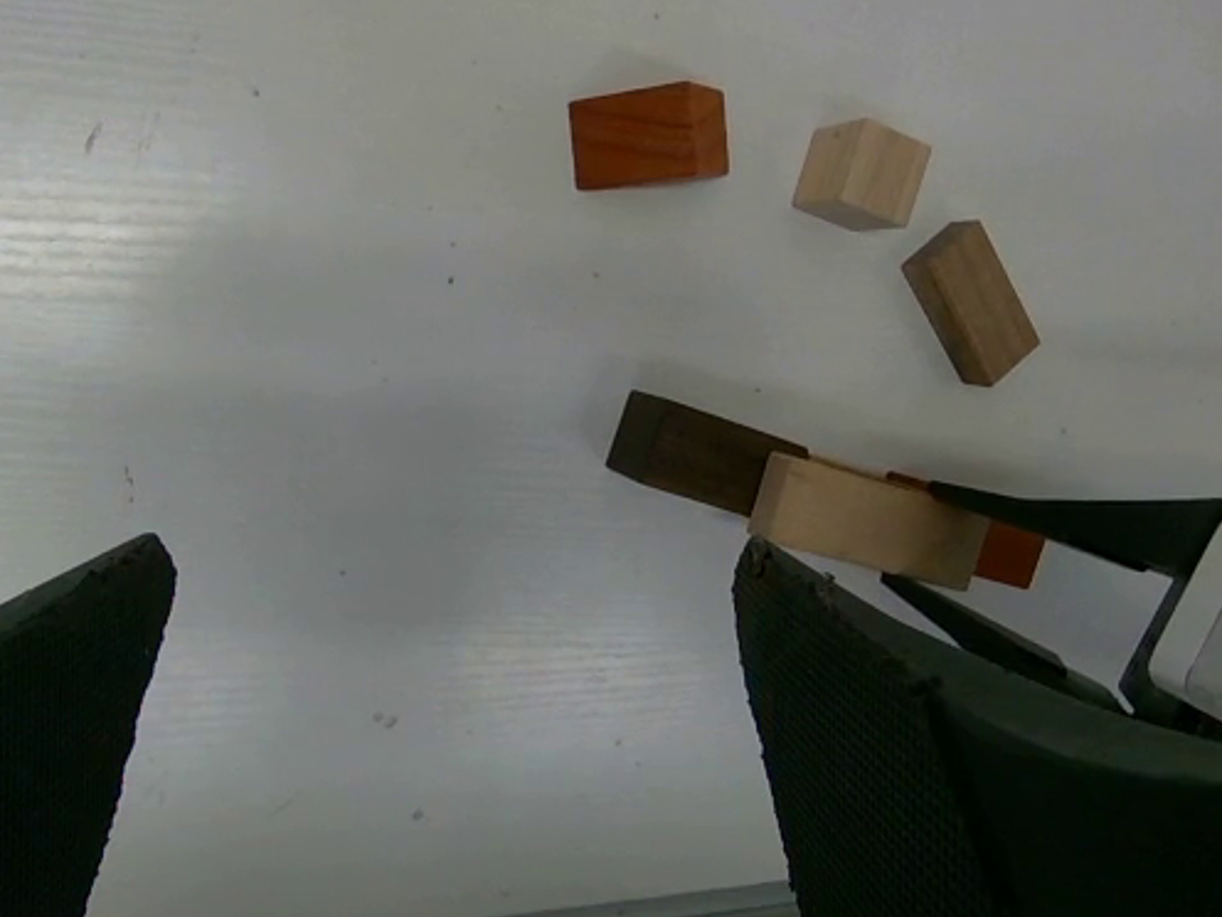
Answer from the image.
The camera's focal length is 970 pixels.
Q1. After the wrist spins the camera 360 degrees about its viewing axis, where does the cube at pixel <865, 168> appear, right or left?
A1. right

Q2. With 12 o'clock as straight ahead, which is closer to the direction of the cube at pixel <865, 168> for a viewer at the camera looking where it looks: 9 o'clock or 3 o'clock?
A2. 3 o'clock

